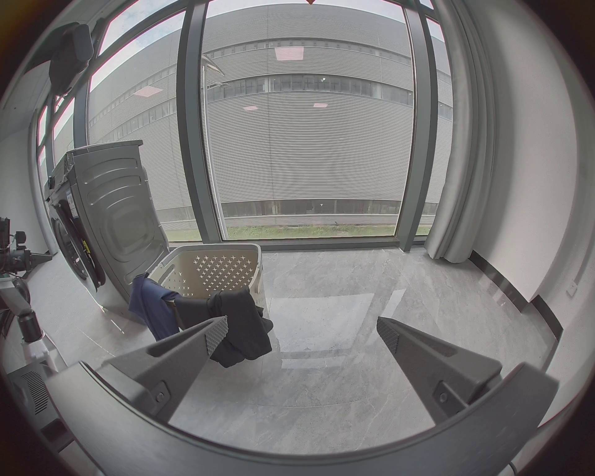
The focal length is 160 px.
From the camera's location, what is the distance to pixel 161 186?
971 mm

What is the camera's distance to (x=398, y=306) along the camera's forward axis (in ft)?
2.281

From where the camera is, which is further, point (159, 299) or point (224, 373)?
point (224, 373)

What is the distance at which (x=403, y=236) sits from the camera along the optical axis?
1118mm

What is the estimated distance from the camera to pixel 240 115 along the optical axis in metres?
0.814

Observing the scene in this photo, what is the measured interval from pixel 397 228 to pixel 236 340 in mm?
1325

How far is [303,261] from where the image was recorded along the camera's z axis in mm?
1059

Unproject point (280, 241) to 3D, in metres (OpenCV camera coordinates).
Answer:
(-0.126, 0.027, 1.203)

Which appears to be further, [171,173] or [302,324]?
[171,173]

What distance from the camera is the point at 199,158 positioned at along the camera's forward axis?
2.832 ft

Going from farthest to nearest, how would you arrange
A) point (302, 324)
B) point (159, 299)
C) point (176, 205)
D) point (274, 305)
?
point (176, 205) > point (274, 305) > point (302, 324) > point (159, 299)

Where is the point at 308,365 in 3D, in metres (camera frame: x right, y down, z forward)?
(0.039, 0.466, 0.493)

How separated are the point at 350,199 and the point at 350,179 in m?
0.141

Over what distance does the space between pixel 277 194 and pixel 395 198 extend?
2.856 feet

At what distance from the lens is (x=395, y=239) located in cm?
119.4

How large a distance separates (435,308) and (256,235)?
4.098 ft

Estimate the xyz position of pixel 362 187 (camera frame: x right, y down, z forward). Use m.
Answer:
(0.448, -0.347, 1.056)

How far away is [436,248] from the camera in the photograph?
0.932 metres

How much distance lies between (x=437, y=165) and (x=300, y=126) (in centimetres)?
98.6

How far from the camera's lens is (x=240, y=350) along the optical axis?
381 mm

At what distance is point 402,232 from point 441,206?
0.353m

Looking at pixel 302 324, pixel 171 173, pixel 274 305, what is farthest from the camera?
pixel 171 173

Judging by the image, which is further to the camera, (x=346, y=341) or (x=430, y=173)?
(x=430, y=173)
